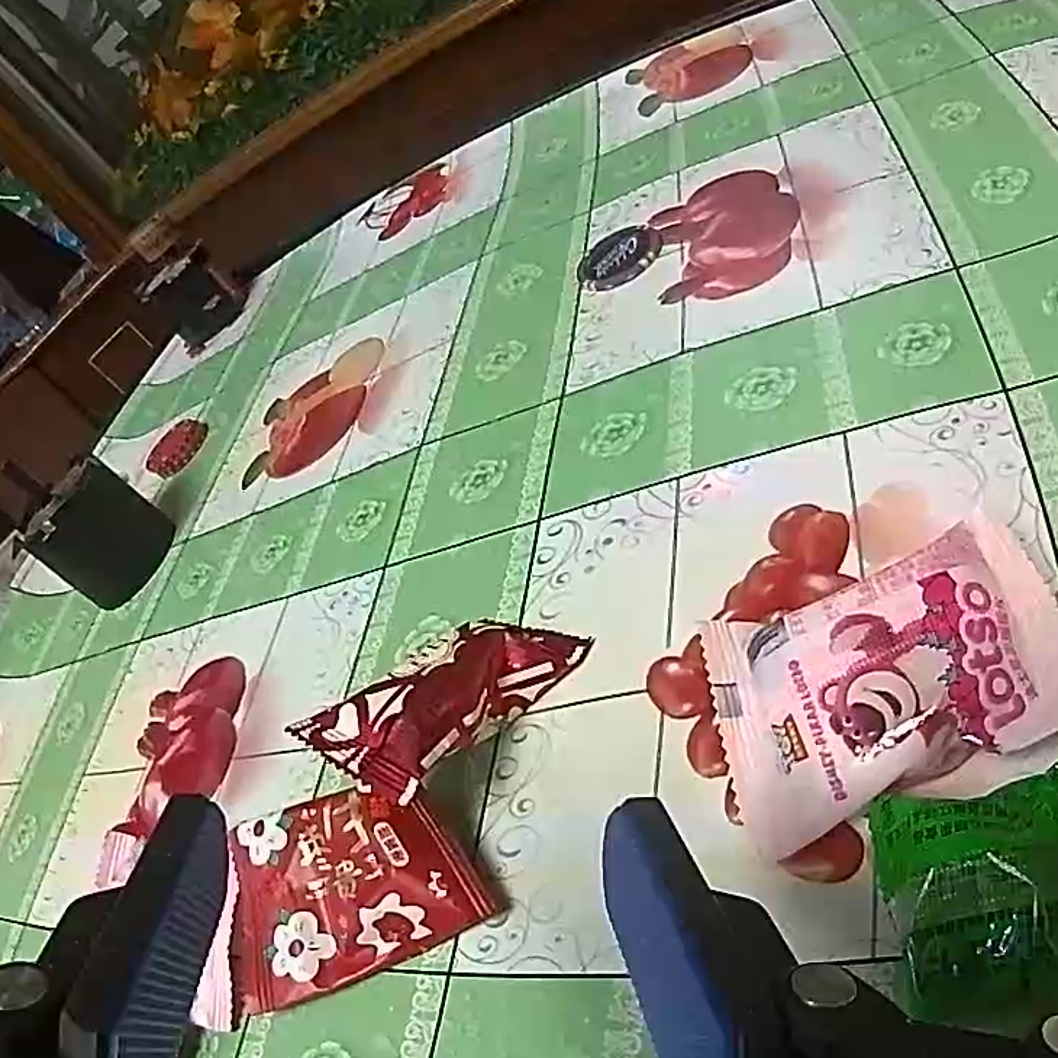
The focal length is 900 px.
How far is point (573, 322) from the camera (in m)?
0.331
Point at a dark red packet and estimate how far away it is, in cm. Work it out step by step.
Location: (441, 696)
Endpoints: (423, 657), (472, 741)
Size in pixels = √((472 − 423)² + (741 − 657)²) = 97 px
Real size ≈ 2.3 cm
Distance from the camera = focal length × real size / size in pixels = 900 × 2.3 / 97 = 21.3 cm
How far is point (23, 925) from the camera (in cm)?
31.0
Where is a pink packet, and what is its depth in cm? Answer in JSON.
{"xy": [905, 687], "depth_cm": 14.1}
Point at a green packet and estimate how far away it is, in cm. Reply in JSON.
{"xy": [1022, 892], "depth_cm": 11.0}
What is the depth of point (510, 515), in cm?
28.1
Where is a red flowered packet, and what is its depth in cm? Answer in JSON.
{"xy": [355, 907], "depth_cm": 20.5}
